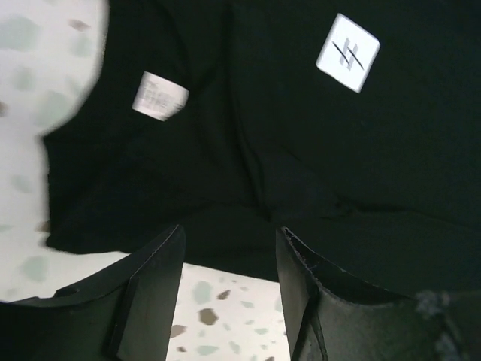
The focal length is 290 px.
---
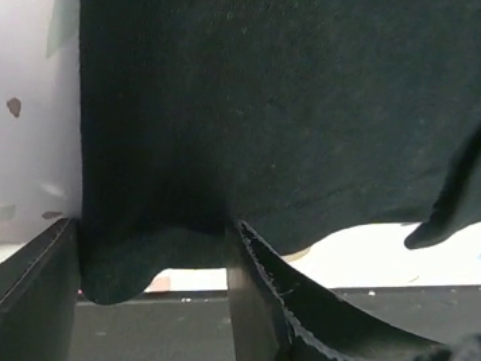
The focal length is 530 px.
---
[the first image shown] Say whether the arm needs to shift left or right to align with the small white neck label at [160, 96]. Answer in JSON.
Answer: {"value": "left"}
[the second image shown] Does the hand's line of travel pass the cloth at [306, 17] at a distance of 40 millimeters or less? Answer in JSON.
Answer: {"value": false}
